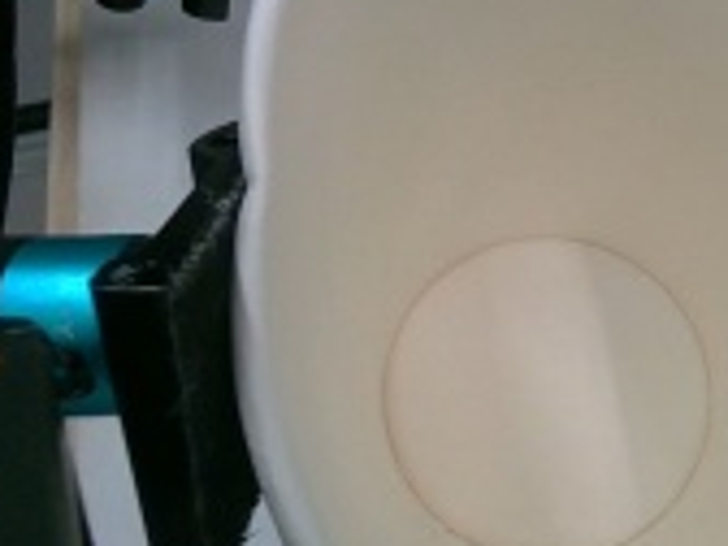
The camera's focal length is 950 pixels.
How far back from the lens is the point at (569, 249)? 148mm.
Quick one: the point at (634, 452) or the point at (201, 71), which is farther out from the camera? The point at (201, 71).
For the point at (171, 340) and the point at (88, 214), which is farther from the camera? The point at (88, 214).
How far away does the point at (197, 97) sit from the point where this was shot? 421mm.
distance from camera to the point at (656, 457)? 130mm.
